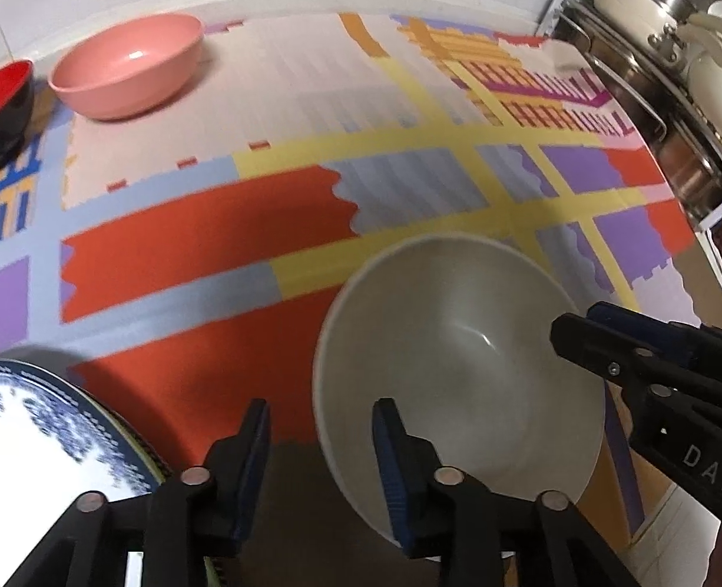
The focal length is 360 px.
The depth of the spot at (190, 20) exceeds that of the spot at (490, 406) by 43 mm.
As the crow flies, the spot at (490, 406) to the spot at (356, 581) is 99 mm.
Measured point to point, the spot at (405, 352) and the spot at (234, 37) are 312 mm apart.
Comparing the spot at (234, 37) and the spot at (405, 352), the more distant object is the spot at (234, 37).
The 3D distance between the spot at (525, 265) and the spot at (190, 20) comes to 286 mm.
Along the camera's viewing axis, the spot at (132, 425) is 128 mm out.
